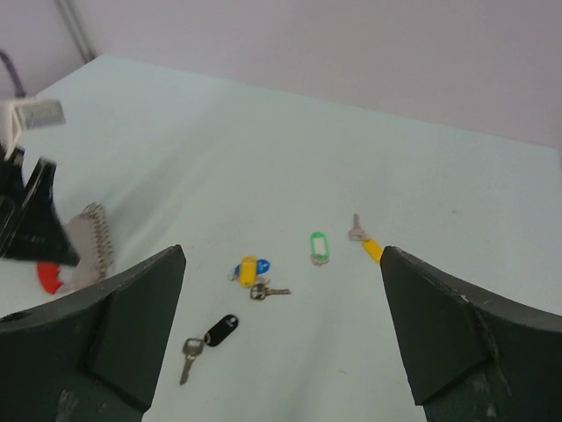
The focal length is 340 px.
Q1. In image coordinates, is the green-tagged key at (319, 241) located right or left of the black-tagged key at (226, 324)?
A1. right

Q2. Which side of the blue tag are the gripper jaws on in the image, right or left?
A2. right

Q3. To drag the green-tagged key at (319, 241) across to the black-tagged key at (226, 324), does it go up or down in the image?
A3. down

